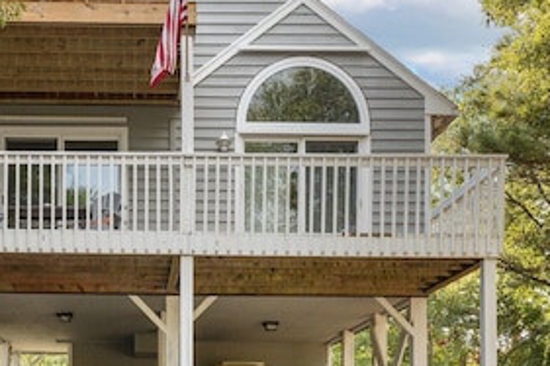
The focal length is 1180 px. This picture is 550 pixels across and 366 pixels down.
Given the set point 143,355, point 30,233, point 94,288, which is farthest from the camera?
point 143,355

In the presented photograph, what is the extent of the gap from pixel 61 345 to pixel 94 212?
10168 mm

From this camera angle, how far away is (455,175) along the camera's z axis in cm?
1372

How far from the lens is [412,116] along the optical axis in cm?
1643

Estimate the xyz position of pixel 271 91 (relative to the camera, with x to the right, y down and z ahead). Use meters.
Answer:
(-0.06, -1.26, 16.26)

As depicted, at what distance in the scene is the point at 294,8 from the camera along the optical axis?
16.3 metres

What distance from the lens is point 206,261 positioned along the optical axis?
14585mm

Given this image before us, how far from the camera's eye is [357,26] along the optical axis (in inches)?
642

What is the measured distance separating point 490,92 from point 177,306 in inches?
300

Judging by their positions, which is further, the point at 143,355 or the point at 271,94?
the point at 143,355

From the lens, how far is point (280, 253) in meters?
13.3

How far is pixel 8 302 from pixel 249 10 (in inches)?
218

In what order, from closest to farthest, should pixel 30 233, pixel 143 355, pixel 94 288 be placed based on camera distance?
pixel 30 233
pixel 94 288
pixel 143 355

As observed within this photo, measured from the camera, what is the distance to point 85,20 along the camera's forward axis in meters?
13.7

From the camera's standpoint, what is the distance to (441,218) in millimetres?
13483

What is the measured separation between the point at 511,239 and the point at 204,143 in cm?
892

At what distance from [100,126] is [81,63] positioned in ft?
4.92

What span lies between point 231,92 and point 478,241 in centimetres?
431

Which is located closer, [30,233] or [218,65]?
[30,233]

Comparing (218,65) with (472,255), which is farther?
(218,65)

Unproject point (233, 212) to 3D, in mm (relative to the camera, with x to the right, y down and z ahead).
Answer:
(-504, 359, 14504)

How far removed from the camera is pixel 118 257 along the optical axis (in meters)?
14.3

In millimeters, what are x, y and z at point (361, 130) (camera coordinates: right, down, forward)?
(1151, -717, 16238)
